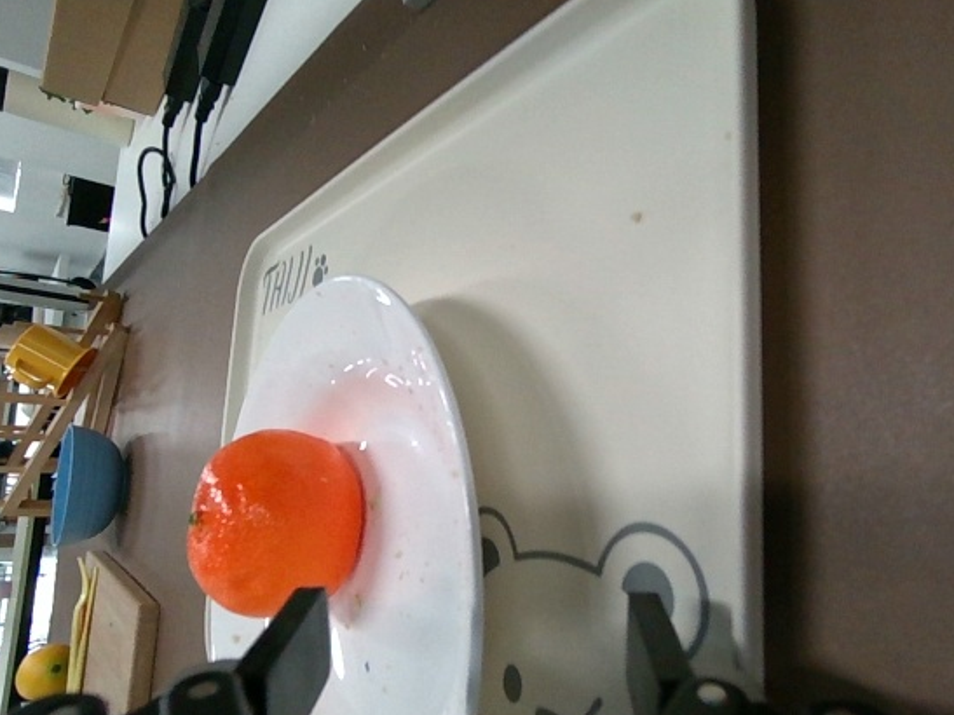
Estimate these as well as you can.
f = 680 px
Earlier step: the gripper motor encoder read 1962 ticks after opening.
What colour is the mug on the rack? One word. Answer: Yellow
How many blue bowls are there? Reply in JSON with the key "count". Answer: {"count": 1}
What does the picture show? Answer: A robot gripper is near an orange fruit on a white plate, which sits on a cream tray with a bear print on a brown table.
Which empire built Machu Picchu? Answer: Machu Picchu was built by the Inca Empire.
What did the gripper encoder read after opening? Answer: 1962 ticks
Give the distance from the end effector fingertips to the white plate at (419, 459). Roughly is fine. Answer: 8 centimeters
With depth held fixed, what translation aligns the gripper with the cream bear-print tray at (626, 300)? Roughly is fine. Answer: Right: 4 centimeters and up: 8 centimeters
